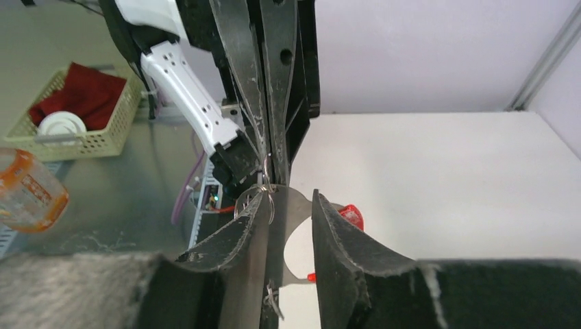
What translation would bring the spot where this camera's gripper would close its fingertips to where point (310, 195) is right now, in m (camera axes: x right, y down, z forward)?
(0.037, 0.047, 0.471)

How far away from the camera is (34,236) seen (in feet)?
1.81

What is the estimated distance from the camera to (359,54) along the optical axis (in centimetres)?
73.1

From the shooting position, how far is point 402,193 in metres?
0.62

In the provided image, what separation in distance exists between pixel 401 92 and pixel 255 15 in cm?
73.0

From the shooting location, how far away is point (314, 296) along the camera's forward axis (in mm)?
487

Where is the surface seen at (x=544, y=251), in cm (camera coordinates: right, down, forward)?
(45.9, 15.9, 53.4)

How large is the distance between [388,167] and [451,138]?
7.78 inches

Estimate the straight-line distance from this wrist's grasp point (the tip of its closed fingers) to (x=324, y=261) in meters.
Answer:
0.06

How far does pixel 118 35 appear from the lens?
44.9cm

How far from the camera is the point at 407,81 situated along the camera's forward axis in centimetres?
79.0

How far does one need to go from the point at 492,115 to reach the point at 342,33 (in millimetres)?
464

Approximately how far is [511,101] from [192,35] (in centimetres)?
90.8

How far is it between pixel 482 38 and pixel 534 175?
0.34 metres

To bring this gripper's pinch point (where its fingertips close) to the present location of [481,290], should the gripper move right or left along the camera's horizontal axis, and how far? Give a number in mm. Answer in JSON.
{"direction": "right", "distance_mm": 22}

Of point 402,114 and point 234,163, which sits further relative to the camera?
point 402,114

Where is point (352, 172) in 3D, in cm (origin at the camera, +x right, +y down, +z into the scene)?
(13.2, 1.7, 65.9)

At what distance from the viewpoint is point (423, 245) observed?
1.781ft

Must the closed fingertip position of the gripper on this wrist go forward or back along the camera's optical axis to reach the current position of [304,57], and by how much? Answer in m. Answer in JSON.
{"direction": "forward", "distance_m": 0.055}

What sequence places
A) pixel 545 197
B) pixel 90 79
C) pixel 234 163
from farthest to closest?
pixel 90 79 > pixel 545 197 > pixel 234 163

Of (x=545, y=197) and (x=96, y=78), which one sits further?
(x=96, y=78)

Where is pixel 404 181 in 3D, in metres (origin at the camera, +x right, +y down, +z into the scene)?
(0.243, 0.036, 0.643)

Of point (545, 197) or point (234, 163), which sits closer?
point (234, 163)

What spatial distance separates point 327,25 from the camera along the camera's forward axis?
67.6 cm

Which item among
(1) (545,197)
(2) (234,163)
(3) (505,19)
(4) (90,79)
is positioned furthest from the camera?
(4) (90,79)

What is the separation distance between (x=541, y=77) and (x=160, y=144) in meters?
0.99

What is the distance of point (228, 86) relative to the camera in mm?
223
